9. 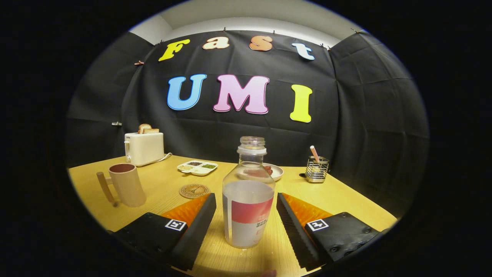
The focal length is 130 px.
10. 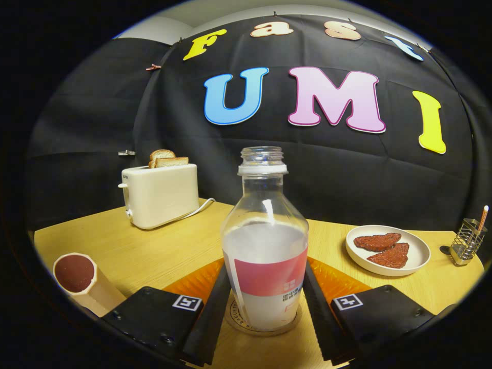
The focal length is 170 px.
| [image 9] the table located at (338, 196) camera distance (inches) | 11.5 |
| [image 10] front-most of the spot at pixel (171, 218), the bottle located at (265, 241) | bottle located at (265, 241) |
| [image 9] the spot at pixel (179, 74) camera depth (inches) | 29.2 |
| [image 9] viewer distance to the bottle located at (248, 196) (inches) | 4.6 |
